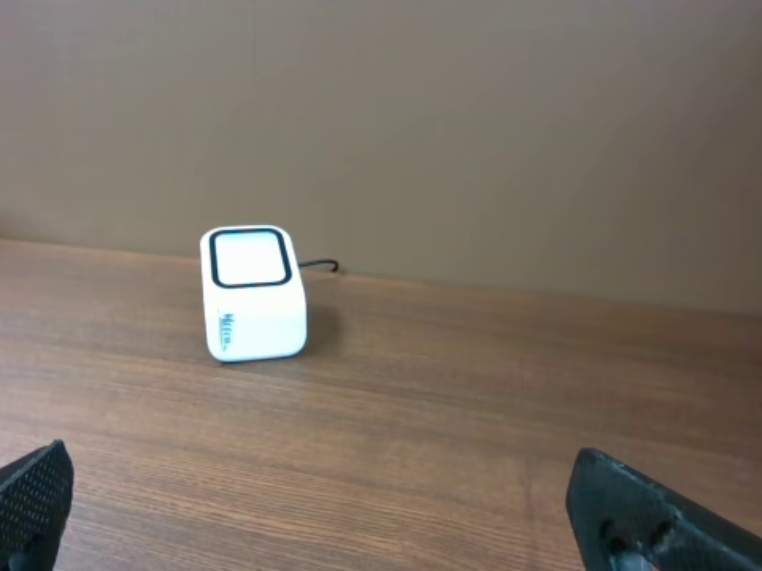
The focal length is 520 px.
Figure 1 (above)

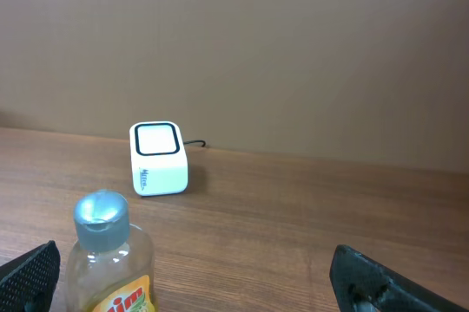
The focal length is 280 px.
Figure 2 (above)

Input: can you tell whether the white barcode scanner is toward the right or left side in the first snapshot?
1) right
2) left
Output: 2)
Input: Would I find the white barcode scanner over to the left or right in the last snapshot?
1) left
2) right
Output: 1)
